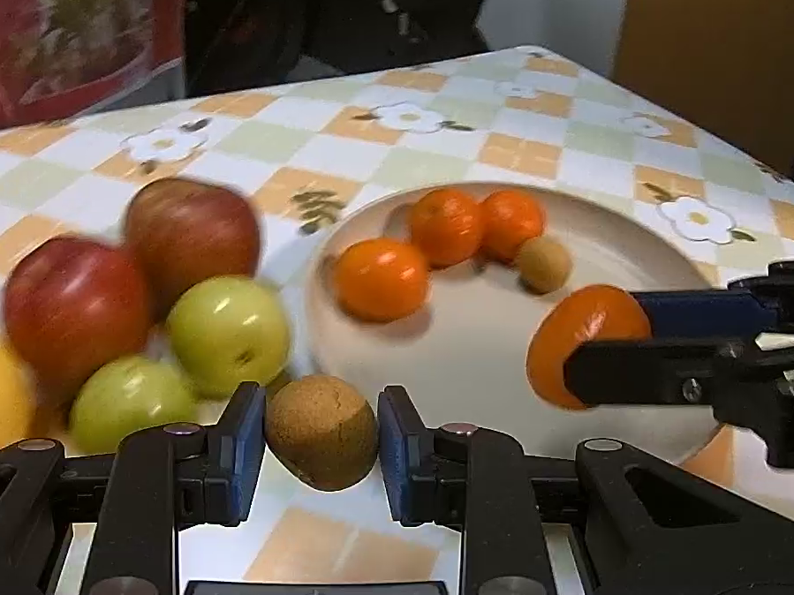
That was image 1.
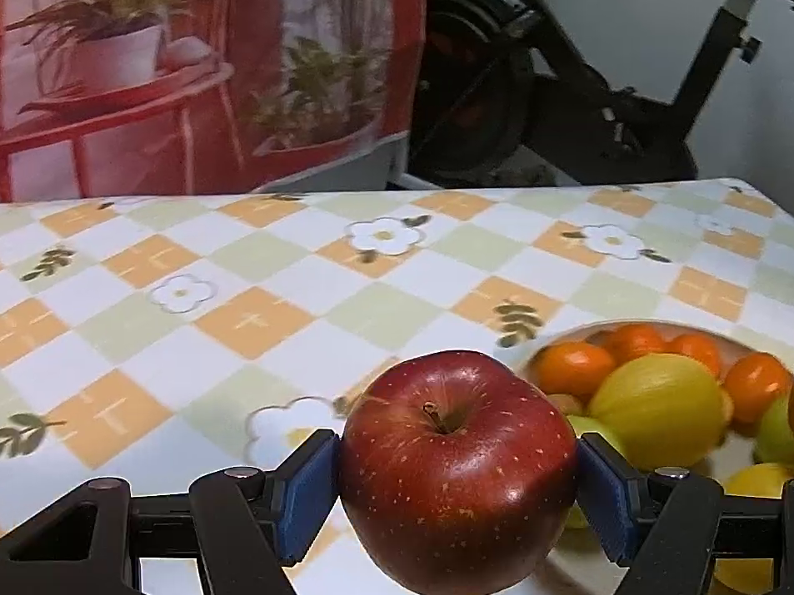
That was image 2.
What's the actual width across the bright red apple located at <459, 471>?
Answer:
approx. 5.6 cm
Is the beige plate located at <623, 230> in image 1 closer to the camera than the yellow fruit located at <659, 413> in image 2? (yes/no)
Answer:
no
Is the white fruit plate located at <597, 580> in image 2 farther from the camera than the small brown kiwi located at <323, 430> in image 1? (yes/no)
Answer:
yes
